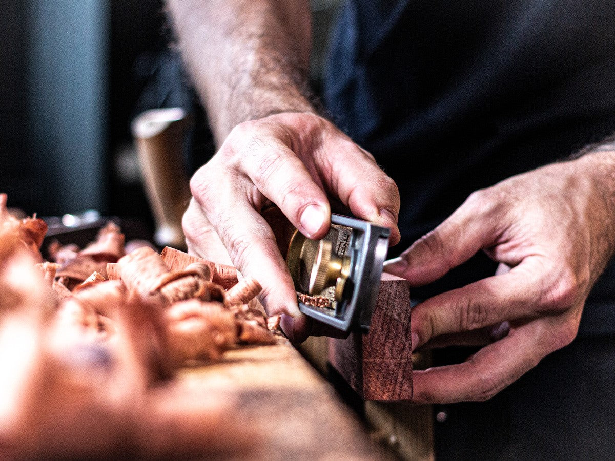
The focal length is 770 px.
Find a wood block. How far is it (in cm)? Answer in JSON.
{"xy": [380, 347], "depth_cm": 36.3}
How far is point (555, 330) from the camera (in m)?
0.470
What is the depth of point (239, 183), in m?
0.422
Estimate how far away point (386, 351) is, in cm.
36.3
